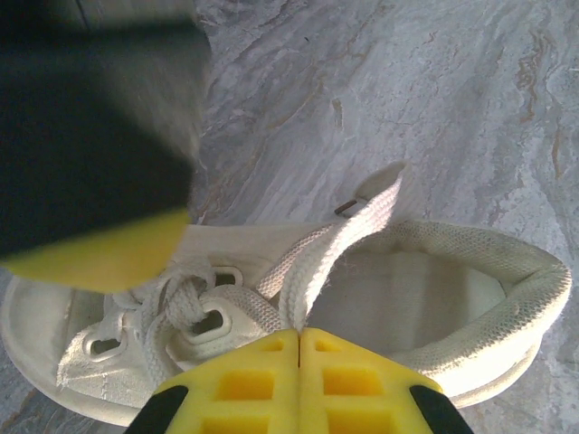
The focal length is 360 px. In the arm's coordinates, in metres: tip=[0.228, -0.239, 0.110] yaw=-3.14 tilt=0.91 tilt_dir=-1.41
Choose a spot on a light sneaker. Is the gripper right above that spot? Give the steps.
Light sneaker: at (457, 302)
Where the gripper would land: (337, 367)
Offset right in the picture ~ 0.048 m
Offset up in the picture ~ 0.017 m
Picture right, in the arm's axes = (cos(yaw), sin(yaw)) = (cos(-3.14), sin(-3.14)) = (-1.000, -0.002)
Picture up, in the arm's axes = (-sin(yaw), cos(yaw)) = (0.002, -1.000)
Move = offset right * picture right + offset up * picture up = 0.048 * (-1.000, -0.002) + 0.017 * (0.002, -1.000) = (-0.048, -0.017) m
Goal = tip + move = (0.228, -0.239) + (-0.048, -0.017) = (0.180, -0.256) m
Distance to move = sqrt((-0.048)**2 + (-0.017)**2) = 0.051 m
Lined up (within 0.02 m)? 0.051 >= 0.02, so no
